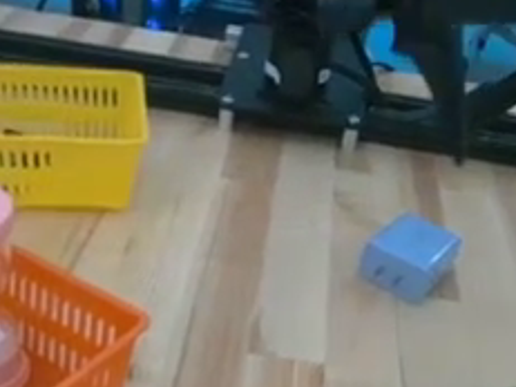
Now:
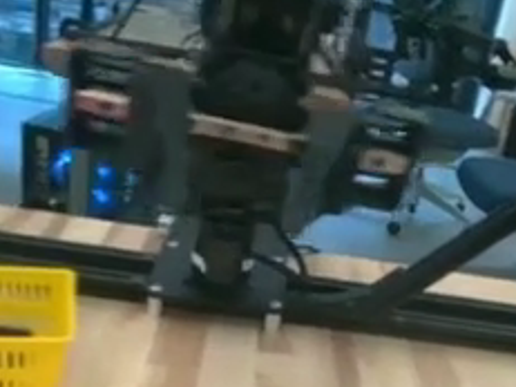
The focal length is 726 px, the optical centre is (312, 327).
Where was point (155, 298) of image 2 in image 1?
[227, 110]
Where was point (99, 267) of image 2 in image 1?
[166, 77]
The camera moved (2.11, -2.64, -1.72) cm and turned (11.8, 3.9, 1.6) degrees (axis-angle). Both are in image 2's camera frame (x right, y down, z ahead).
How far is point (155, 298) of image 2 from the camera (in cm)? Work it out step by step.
Same point in image 1: (227, 110)
Lens distortion: small
Corrected for the turn = (227, 110) rotated by (-11.8, -3.9, -1.6) degrees = (177, 267)
Disparity in y = 267 - 298 = -31 px
Pixels from centre = 267 - 327 = -60 px
Depth = (focal length · move down - pixels from centre · move ahead) / disparity = (726 · (-2.64) - (-60) · (-1.72)) / (-31) = (-1916.64 - 103.2) / (-31) = -2019.84 / (-31) = 65.2 cm
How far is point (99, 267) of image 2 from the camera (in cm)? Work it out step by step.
Same point in image 1: (166, 77)
Lens distortion: small
Corrected for the turn = (166, 77) rotated by (-11.8, -3.9, -1.6) degrees = (117, 237)
Disparity in y = 237 - 267 = -30 px
Pixels from centre = 237 - 327 = -90 px
Depth = (focal length · move down - pixels from centre · move ahead) / disparity = (726 · (-2.64) - (-90) · (-1.72)) / (-30) = (-1916.64 - 154.8) / (-30) = -2071.44 / (-30) = 69.0 cm
